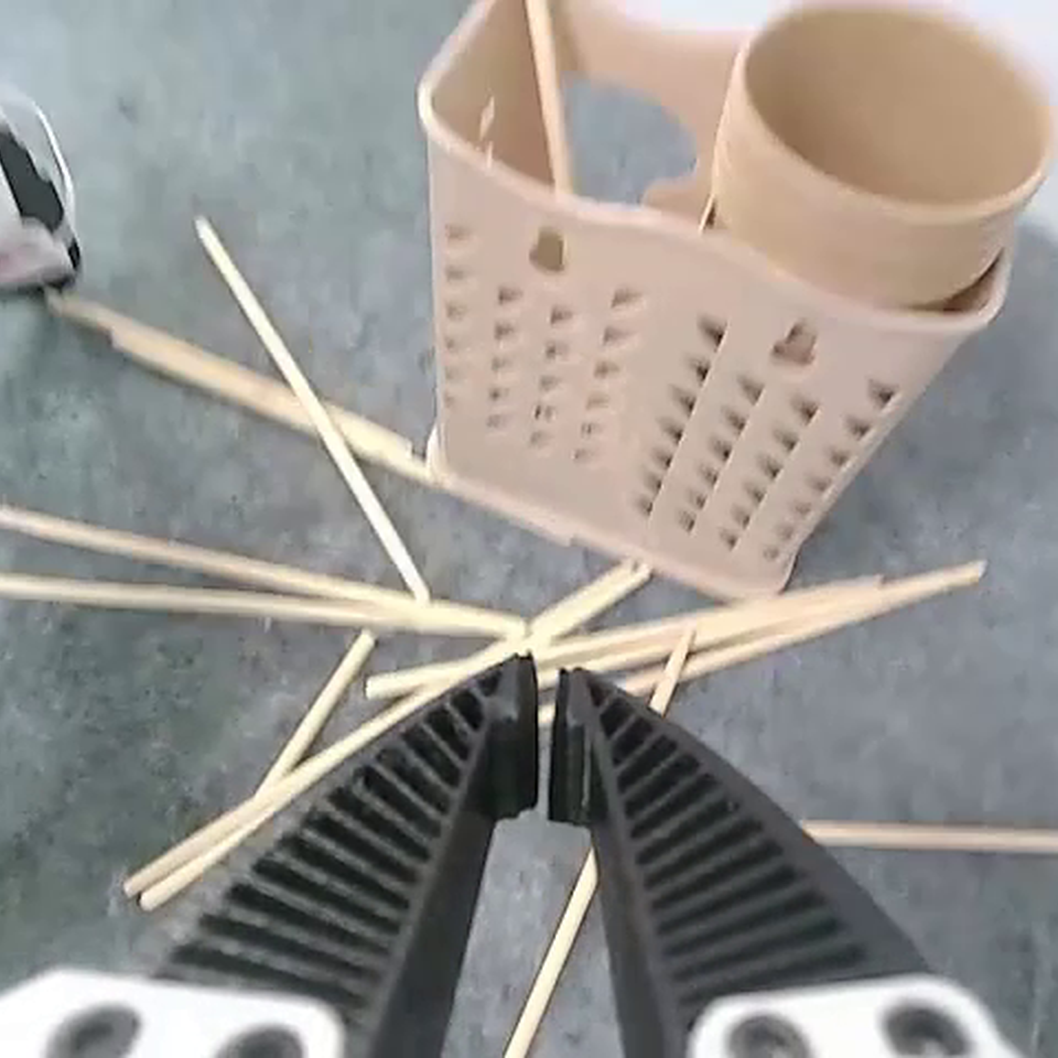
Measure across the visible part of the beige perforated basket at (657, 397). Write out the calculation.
Actual size ~ 14.5 cm
Edges: (426, 130), (857, 469)
Apparent size = sqrt((857 - 426)**2 + (469 - 130)**2) = 548 px
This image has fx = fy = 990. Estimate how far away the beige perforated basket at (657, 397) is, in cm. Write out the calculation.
Depth = focal length * actual size / apparent size = 990 * 14.5 / 548 = 26.2 cm
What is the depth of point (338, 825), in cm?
9.9
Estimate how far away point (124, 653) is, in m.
0.338
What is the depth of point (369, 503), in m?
0.373
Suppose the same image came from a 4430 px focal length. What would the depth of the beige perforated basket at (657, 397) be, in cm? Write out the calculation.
Depth = focal length * actual size / apparent size = 4430 * 14.5 / 548 = 117.2 cm
